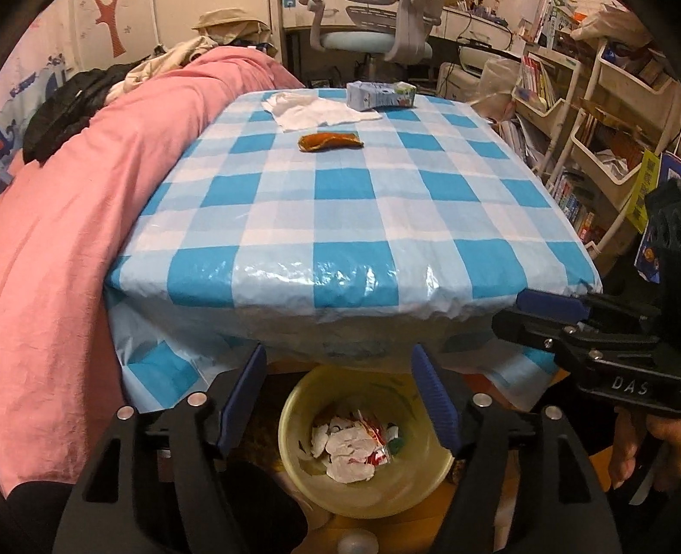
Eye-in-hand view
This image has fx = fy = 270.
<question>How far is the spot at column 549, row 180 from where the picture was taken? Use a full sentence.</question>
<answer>The spot at column 549, row 180 lies at roughly 68.4cm from the camera.</answer>
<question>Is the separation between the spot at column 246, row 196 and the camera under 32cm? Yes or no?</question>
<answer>Yes</answer>
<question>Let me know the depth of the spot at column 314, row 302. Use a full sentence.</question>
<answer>In camera coordinates, the spot at column 314, row 302 has a depth of 17.4cm.</answer>
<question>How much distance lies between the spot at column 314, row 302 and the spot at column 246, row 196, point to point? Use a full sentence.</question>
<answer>As the crow flies, the spot at column 314, row 302 to the spot at column 246, row 196 is 13.3cm.</answer>
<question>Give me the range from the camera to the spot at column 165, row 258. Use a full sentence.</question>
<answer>The estimated depth of the spot at column 165, row 258 from the camera is 18.2cm.</answer>
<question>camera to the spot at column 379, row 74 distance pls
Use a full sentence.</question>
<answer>The spot at column 379, row 74 appears at a camera distance of 135.9cm.</answer>
